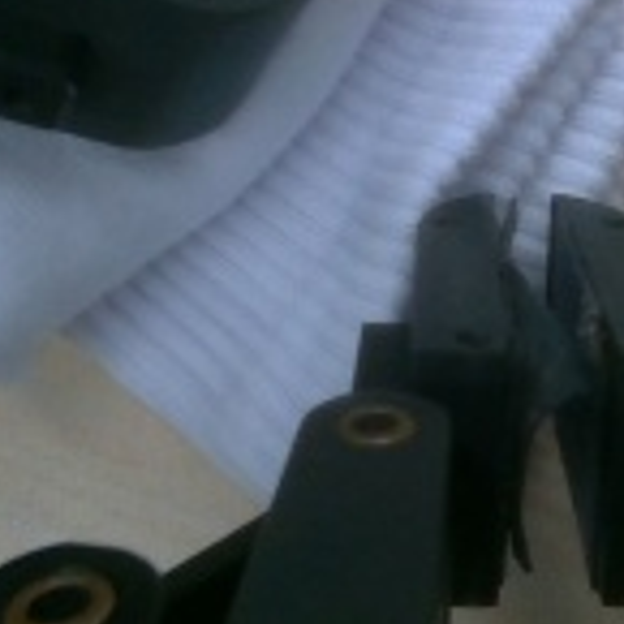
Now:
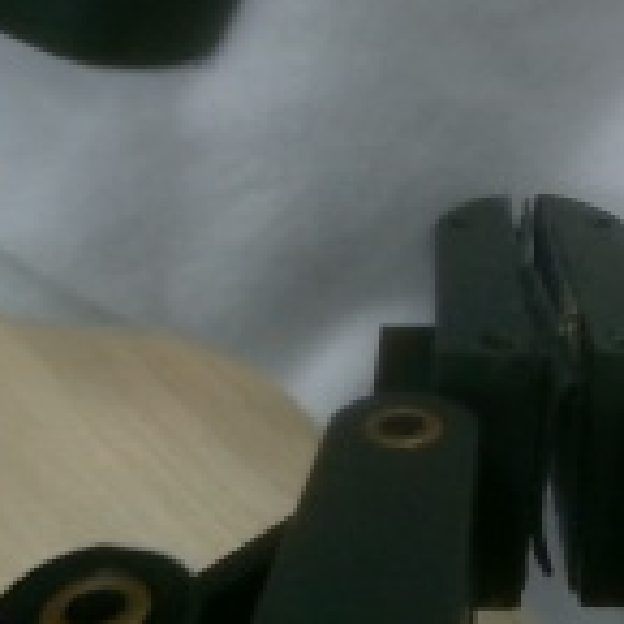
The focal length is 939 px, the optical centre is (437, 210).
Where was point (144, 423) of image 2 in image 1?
out of view
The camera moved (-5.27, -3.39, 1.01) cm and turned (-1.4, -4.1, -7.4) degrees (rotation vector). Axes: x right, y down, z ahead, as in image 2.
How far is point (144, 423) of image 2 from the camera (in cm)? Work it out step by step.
In image 1: out of view, so can't triangulate
Estimated depth ≈ 14.1 cm
